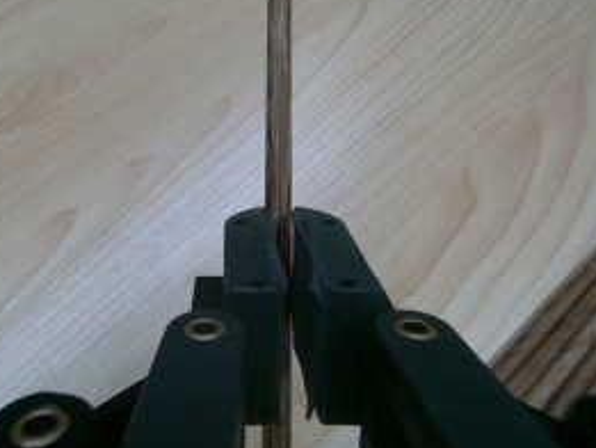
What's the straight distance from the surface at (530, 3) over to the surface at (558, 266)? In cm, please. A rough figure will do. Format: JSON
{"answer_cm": 15}

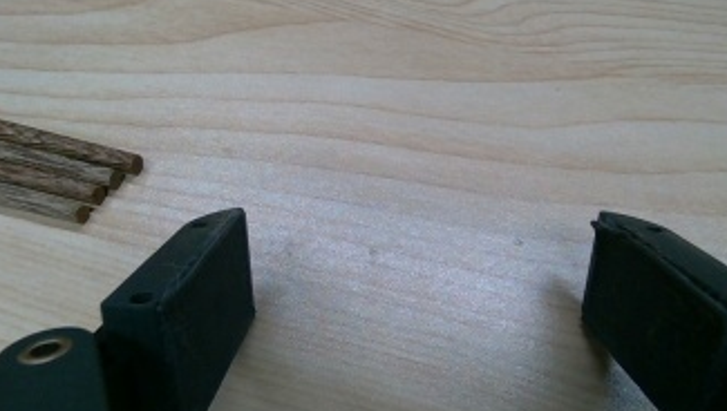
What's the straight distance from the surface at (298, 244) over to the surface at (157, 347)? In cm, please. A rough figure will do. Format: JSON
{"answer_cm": 5}

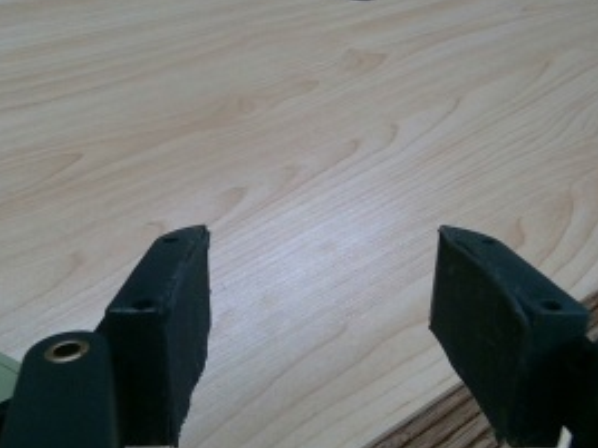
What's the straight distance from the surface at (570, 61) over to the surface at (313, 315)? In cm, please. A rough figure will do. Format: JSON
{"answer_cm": 34}

